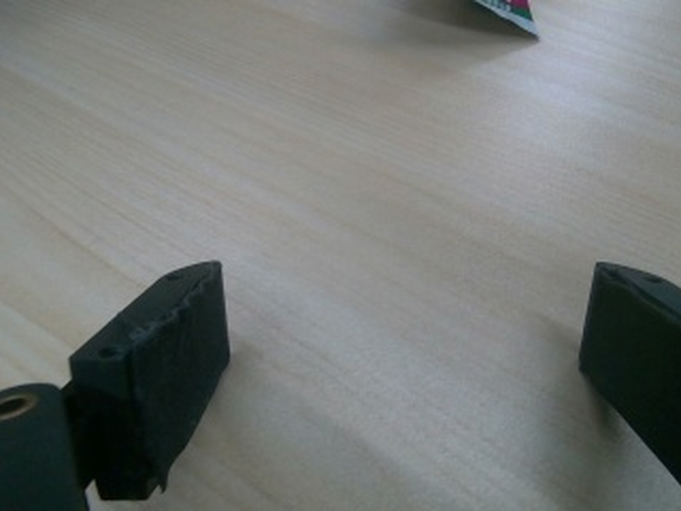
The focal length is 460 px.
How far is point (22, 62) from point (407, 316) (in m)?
0.17

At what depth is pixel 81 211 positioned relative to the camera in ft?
0.43

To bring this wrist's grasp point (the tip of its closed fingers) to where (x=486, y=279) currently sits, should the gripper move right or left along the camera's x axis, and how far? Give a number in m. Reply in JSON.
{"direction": "right", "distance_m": 0.023}

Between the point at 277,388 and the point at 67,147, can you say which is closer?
the point at 277,388

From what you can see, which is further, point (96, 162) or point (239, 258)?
point (96, 162)

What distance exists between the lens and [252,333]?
0.360ft

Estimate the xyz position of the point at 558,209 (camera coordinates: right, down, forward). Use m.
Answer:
(0.061, -0.013, 0.126)

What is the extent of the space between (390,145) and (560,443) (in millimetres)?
93

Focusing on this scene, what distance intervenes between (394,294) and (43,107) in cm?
13.4

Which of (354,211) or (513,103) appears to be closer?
(354,211)

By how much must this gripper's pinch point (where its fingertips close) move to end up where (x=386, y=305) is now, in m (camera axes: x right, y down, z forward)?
(-0.003, 0.006, 0.000)

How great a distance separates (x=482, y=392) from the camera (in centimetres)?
10.0

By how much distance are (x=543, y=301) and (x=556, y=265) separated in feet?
0.04

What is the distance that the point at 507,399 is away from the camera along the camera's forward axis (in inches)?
3.88

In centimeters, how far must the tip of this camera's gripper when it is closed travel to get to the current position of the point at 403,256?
1.0

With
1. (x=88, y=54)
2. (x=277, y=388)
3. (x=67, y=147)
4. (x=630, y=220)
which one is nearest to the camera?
(x=277, y=388)

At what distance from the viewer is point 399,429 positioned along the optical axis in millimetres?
96

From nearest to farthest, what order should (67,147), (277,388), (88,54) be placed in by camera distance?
(277,388), (67,147), (88,54)

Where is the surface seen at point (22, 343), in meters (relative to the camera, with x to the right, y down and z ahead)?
(-0.074, 0.021, 0.111)

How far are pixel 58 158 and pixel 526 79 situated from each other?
0.507ft

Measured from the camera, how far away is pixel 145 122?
15.2 cm

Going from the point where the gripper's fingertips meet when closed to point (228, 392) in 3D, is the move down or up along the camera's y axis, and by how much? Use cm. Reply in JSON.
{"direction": "down", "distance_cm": 2.4}

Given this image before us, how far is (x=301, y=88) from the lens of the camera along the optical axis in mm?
159

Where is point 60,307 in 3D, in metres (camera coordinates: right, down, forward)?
(-0.068, 0.013, 0.116)

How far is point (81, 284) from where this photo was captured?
11.9cm

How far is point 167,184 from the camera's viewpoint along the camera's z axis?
13.7 centimetres
